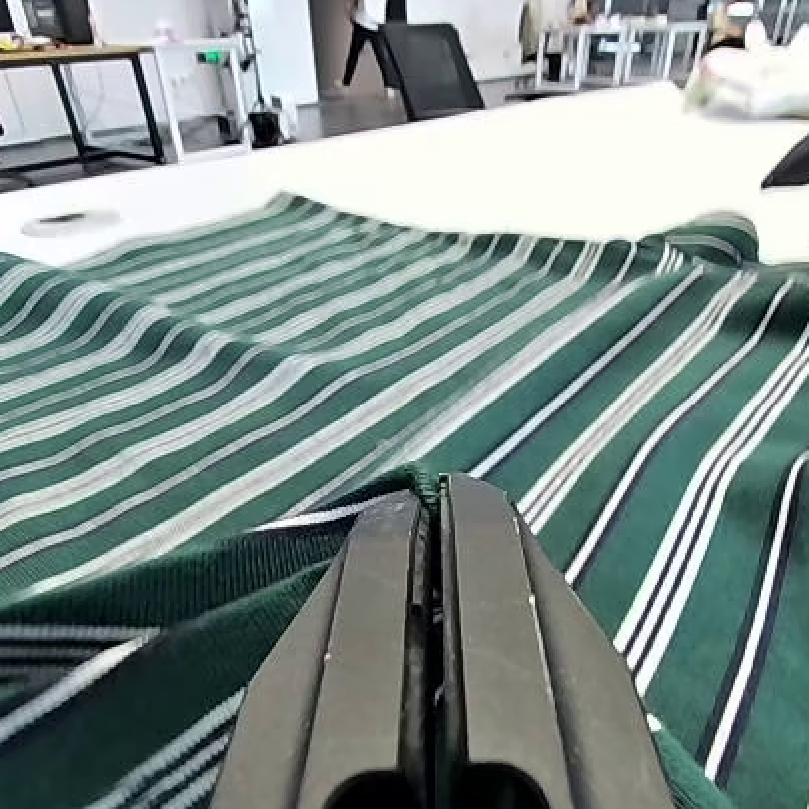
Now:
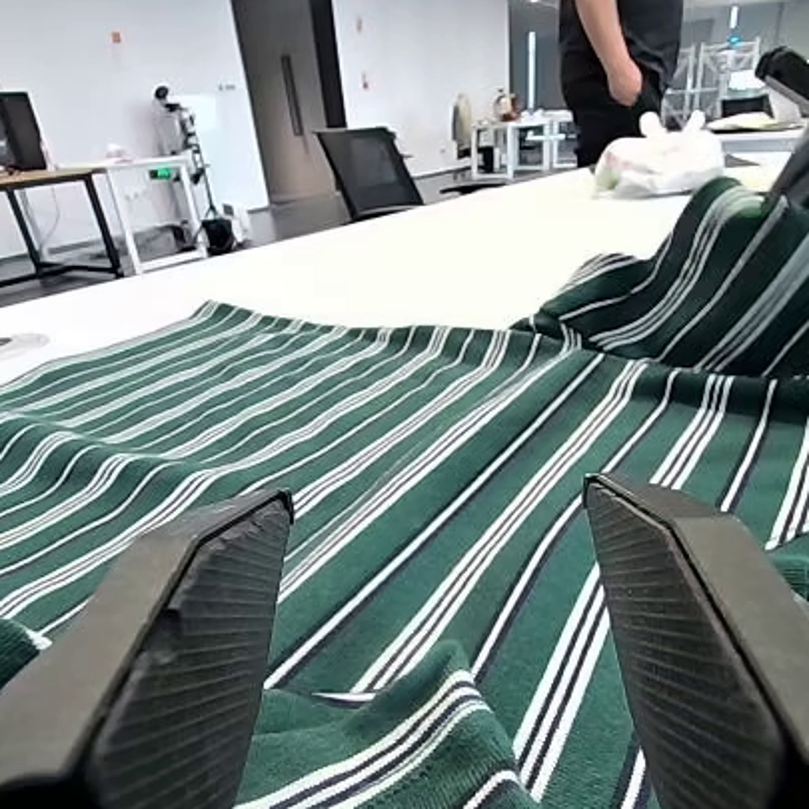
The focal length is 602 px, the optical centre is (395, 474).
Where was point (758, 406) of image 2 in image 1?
out of view
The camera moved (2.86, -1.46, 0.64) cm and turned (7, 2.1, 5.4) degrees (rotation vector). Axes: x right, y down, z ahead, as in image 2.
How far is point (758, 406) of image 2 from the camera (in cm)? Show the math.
Same point in image 1: out of view, so can't triangulate
Estimated depth ~ 28.8 cm
